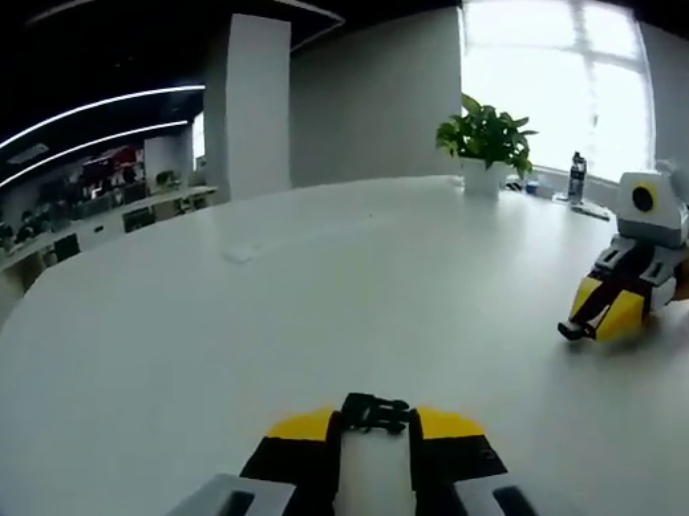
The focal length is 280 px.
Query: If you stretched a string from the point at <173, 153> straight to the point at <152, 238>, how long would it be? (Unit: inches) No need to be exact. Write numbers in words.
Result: Two hundred five inches.
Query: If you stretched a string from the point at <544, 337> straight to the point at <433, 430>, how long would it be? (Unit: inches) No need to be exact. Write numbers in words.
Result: Six inches.
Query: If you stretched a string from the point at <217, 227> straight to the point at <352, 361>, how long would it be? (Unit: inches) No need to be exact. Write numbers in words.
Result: Eighteen inches.
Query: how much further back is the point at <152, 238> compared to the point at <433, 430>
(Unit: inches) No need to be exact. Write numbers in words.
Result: Sixteen inches.
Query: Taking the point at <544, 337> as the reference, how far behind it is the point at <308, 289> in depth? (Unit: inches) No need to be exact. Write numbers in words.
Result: Three inches.
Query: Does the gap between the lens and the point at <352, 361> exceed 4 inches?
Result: Yes.
